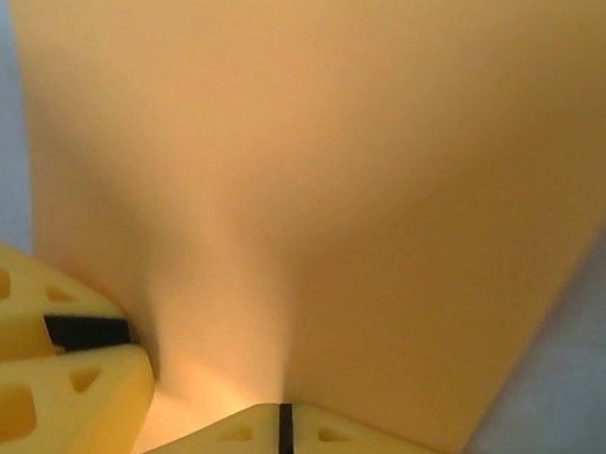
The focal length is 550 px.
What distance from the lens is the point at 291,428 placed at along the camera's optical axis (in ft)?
0.26

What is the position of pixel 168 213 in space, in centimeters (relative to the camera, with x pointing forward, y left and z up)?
(9.4, 2.3, 0.2)

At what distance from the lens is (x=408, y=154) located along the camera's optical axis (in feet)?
0.21

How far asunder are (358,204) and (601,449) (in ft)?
0.13

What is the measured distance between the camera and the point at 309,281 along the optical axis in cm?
8.1

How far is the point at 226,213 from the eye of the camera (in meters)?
0.09

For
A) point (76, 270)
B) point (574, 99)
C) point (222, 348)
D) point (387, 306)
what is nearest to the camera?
point (574, 99)

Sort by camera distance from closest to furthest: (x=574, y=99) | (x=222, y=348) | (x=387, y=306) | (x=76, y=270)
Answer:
(x=574, y=99), (x=387, y=306), (x=222, y=348), (x=76, y=270)

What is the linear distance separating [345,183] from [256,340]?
0.03 m

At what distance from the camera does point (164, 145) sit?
89 mm

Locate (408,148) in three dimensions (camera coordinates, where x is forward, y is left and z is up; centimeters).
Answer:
(6.5, -1.2, 0.9)

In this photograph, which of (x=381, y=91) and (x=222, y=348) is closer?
(x=381, y=91)

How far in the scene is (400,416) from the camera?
0.08 metres

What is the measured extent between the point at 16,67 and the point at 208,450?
82mm

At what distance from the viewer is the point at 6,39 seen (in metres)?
0.10

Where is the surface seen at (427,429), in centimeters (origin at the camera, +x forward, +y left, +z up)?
(7.8, -1.8, -2.9)

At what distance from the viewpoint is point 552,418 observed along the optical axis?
0.219ft

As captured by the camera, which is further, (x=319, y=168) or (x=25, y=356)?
(x=25, y=356)

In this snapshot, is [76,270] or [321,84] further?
[76,270]

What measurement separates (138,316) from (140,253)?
0.60 inches

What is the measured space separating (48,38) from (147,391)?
0.07 meters

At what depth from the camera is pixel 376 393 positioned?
81 millimetres
